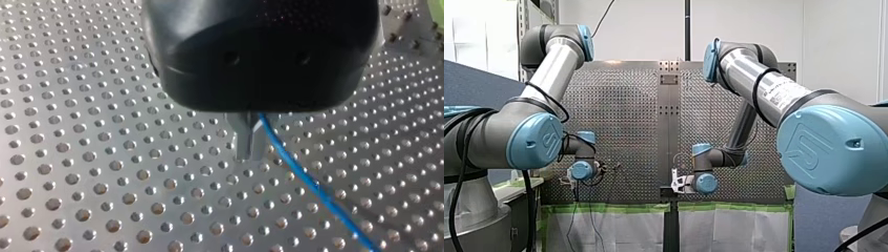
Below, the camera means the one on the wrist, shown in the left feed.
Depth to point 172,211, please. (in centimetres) 20.9
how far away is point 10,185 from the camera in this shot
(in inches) 7.9
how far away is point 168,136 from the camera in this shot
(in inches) 9.9
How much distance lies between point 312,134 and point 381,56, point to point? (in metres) 0.180
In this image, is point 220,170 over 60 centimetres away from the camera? No
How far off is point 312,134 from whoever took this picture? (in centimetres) 27.7
